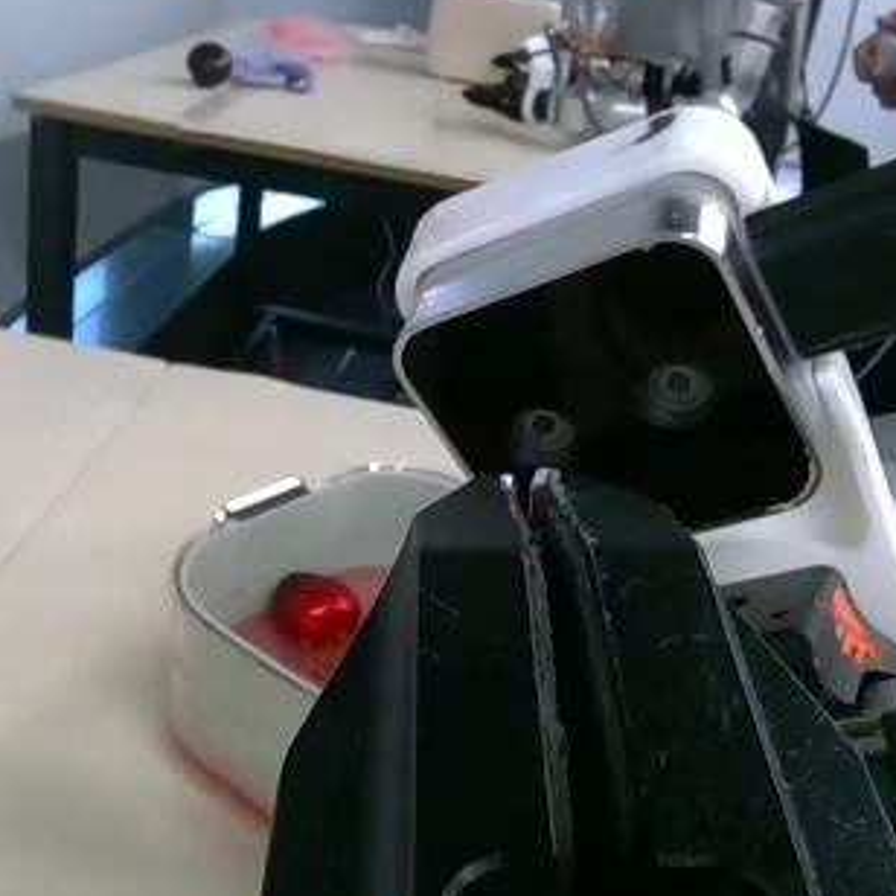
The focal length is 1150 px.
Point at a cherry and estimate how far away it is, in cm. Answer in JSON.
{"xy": [315, 612], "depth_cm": 42.7}
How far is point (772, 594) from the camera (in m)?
0.139
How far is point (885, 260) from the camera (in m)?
0.123
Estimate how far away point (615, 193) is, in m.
0.126
